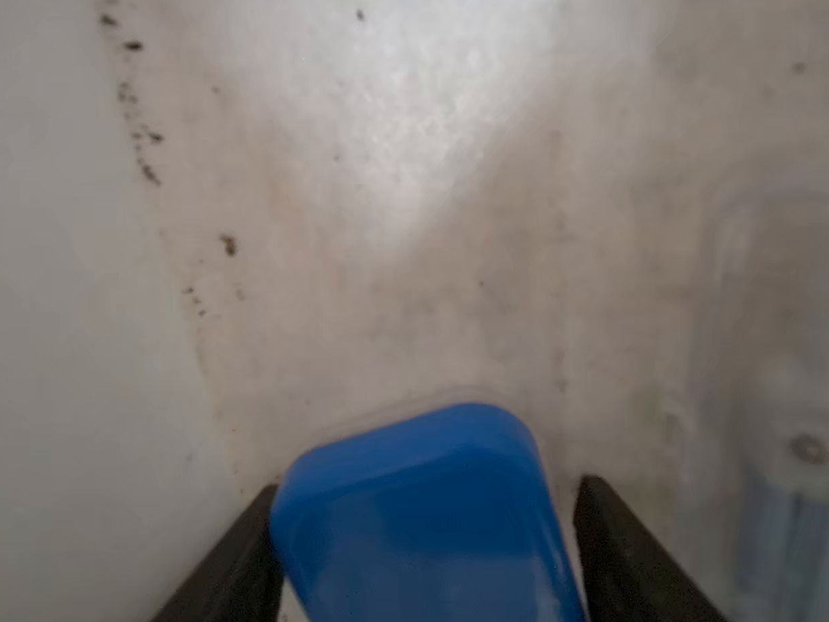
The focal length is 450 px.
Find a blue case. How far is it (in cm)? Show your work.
Location: (416, 535)
Opposite edges: (301, 602), (558, 526)
Apparent size = √((558 - 301)² + (602 - 526)²) = 268 px
True size ≈ 5.1 cm
Depth = focal length · true size / apparent size = 450 · 5.1 / 268 = 8.6 cm
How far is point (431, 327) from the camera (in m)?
0.092
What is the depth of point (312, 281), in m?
0.090
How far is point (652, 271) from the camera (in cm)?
8.8
